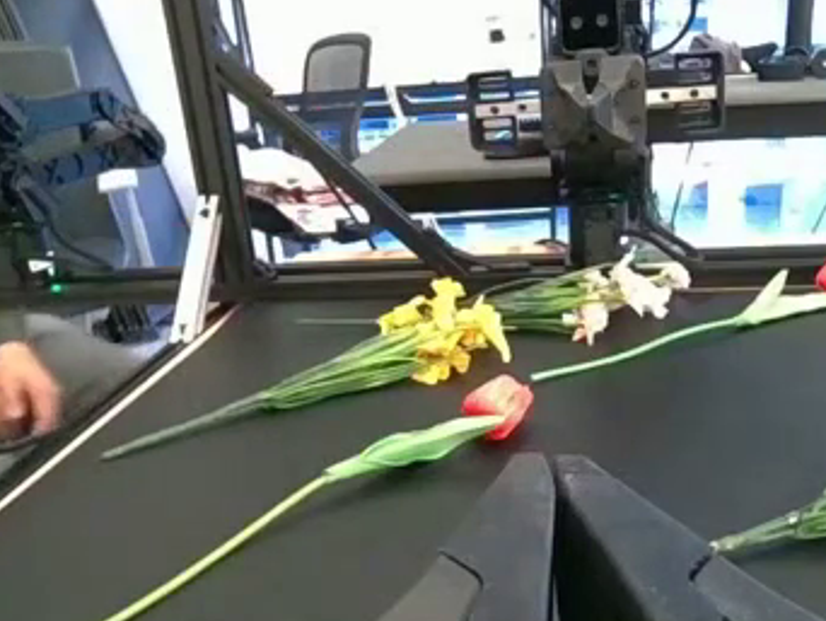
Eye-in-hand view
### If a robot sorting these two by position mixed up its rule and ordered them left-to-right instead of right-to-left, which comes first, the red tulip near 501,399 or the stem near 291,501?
the stem

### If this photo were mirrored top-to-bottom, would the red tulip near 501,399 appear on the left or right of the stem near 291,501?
right

